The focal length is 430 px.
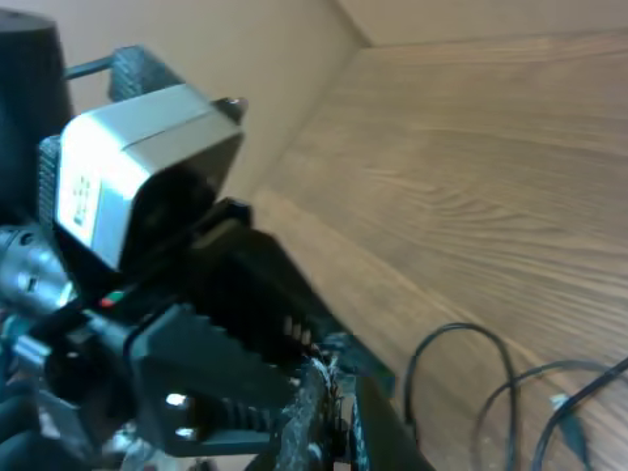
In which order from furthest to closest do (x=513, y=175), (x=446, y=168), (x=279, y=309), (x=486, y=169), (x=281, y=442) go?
1. (x=446, y=168)
2. (x=486, y=169)
3. (x=513, y=175)
4. (x=279, y=309)
5. (x=281, y=442)

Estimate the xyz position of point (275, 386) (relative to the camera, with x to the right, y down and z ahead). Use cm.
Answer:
(-1.2, 4.7, 13.4)

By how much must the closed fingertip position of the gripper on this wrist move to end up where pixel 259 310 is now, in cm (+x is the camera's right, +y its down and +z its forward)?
(-2.9, -0.5, 7.6)

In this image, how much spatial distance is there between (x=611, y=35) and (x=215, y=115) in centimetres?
54.2

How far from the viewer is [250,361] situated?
0.449ft

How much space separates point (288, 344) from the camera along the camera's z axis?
0.17 m

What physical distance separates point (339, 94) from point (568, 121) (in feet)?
1.75

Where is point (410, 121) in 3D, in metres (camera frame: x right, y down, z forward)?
(0.155, -0.183, 0.668)

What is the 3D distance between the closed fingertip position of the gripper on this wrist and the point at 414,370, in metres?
0.37

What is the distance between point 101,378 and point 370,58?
87.1cm

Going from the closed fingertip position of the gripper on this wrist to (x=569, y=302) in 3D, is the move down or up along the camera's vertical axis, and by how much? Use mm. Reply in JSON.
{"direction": "down", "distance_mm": 25}

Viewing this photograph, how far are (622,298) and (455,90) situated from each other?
0.40 m

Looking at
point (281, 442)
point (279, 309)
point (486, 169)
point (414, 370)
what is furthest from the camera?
point (486, 169)

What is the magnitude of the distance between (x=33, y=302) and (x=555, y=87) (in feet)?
1.80

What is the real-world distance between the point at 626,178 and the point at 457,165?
0.20m

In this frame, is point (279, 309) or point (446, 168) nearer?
point (279, 309)

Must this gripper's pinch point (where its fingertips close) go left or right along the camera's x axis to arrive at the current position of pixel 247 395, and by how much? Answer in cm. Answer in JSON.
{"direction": "left", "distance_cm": 2.8}

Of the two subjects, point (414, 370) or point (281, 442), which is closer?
point (281, 442)

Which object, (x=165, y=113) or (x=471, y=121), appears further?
(x=471, y=121)

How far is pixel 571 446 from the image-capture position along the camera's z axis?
30.1 cm

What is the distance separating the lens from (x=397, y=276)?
0.52m

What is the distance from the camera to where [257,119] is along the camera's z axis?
910mm

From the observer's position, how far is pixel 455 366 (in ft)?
1.33

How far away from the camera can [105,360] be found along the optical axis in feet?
0.46

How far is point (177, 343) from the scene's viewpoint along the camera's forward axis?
0.438 ft

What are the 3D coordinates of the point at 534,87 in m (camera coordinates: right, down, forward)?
(0.279, -0.188, 0.511)

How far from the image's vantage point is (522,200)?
441 mm
